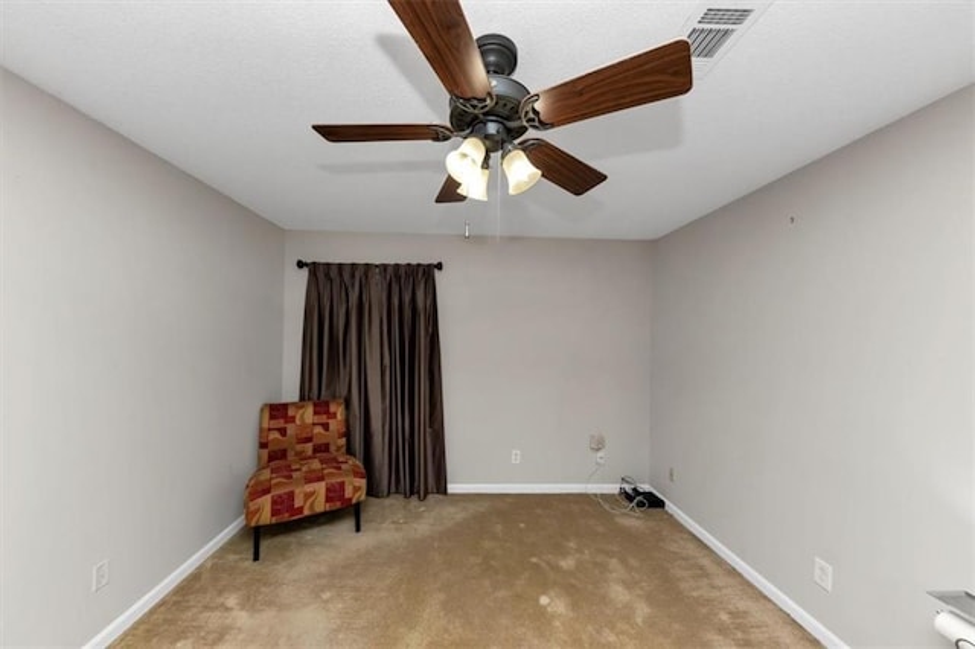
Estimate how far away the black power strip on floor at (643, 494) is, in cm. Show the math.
Edges: (620, 480), (665, 508)
Physical size ≈ 44.4 cm
Size in pixels = sqrt((665 - 620)^2 + (508 - 480)^2) = 53 px
Focal length ≈ 420 px
Distance from the camera = focal length * physical size / size in pixels = 420 * 44.4 / 53 = 351.8 cm
